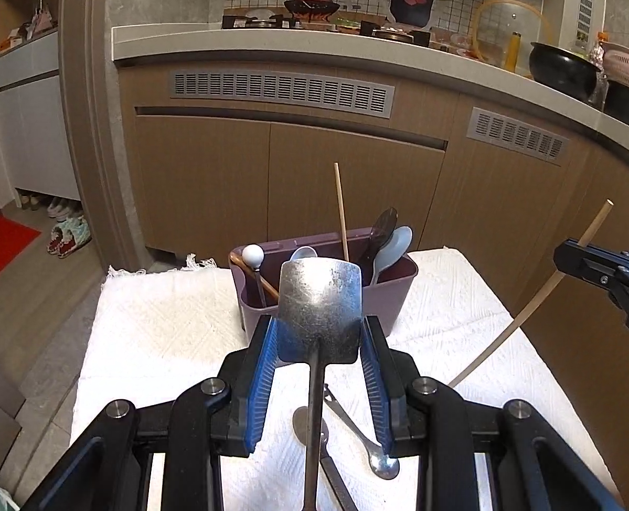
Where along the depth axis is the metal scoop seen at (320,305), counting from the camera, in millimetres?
Approx. 119 millimetres
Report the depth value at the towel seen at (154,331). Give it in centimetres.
Approx. 36.2 centimetres
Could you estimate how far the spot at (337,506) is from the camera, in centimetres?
Approx. 22.7 centimetres
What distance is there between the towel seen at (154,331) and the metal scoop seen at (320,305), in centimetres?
Approx. 32.6 centimetres
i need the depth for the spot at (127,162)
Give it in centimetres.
Approx. 91.3 centimetres
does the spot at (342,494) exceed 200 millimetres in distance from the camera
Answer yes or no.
Yes
